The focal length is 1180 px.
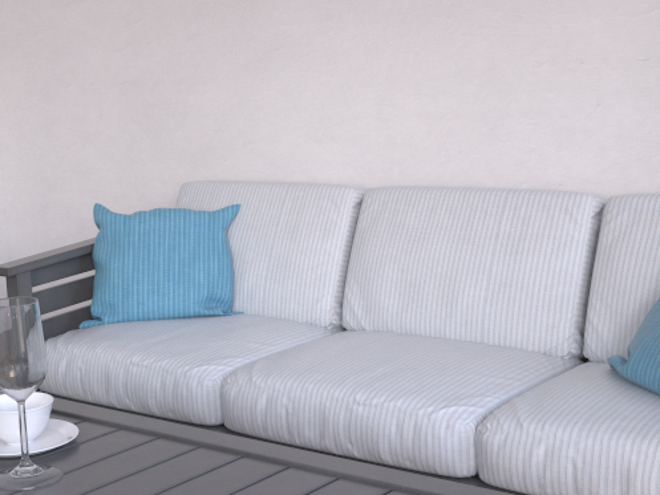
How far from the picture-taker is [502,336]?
2.85 m

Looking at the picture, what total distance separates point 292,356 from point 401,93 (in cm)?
89

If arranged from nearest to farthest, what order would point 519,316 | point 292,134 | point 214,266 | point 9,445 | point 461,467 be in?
point 9,445, point 461,467, point 519,316, point 214,266, point 292,134

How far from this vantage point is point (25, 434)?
180cm

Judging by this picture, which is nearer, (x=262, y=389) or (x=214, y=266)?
(x=262, y=389)

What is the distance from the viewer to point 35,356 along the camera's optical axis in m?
1.76

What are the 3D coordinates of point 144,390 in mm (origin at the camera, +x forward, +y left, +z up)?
(2881, 459, -355)

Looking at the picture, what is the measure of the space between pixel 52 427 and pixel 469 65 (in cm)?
161

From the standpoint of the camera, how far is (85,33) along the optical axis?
3981 mm

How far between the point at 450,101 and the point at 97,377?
1192 millimetres

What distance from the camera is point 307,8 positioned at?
11.3 feet

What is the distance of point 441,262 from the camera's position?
2.97 meters

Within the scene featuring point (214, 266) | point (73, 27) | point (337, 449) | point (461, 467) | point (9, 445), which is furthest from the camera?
point (73, 27)

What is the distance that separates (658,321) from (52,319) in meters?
1.66

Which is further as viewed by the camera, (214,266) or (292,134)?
(292,134)

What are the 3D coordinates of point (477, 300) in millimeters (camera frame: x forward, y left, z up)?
(2892, -354, -129)

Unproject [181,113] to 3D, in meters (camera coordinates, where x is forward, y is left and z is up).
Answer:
(3.78, 0.48, 0.43)

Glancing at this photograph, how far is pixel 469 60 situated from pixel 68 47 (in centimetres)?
156

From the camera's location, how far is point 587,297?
2825mm

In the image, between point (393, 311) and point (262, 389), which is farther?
point (393, 311)

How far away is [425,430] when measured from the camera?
2.42 metres

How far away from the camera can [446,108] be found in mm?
3219

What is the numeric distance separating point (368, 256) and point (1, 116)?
1855 mm
